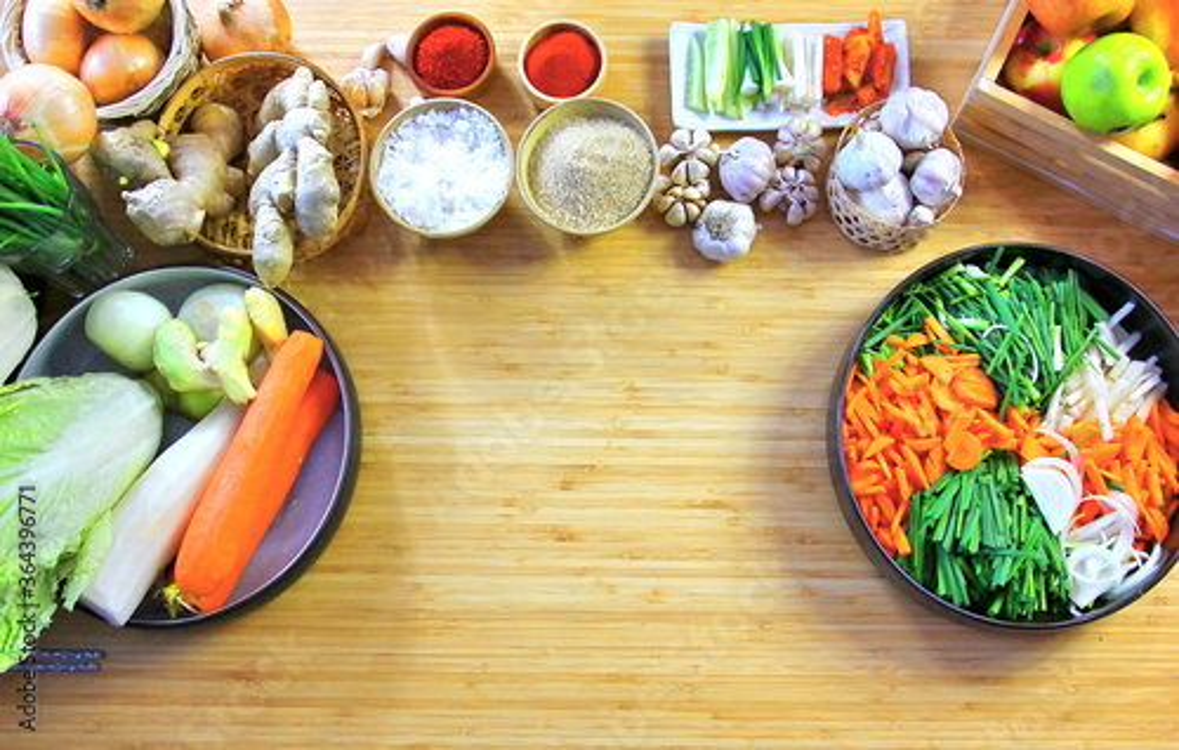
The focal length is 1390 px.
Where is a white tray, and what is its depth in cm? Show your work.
Position in the image: (772, 114)
Opposite edges: (673, 93), (906, 57)
Size in the image = sqrt((906 - 673)**2 + (93 - 57)**2) = 236 px
Actual size ~ 19.3 cm
Distance = focal length * actual size / size in the image = 1390 * 19.3 / 236 = 113.7 cm
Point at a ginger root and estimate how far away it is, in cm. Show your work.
Position in the image: (291, 175)
Opposite edges: (279, 284), (303, 69)
Size in the image = sqrt((303 - 279)**2 + (284 - 69)**2) = 216 px
Actual size ~ 16.0 cm
Distance = focal length * actual size / size in the image = 1390 * 16.0 / 216 = 103.0 cm
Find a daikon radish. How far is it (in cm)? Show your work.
Position in the image: (159, 515)
Opposite edges: (97, 614), (227, 399)
Size in the image = sqrt((227 - 97)**2 + (614 - 399)**2) = 251 px
Actual size ~ 17.9 cm
Distance = focal length * actual size / size in the image = 1390 * 17.9 / 251 = 99.1 cm
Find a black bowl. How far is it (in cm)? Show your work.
Position in the image: (312, 479)
Opposite edges: (114, 281), (321, 550)
Size in the image = sqrt((321 - 114)**2 + (550 - 281)**2) = 339 px
Actual size ~ 25.2 cm
Distance = focal length * actual size / size in the image = 1390 * 25.2 / 339 = 103.3 cm
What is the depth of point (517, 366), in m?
1.090
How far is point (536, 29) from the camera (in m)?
1.129
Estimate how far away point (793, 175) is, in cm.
110.0
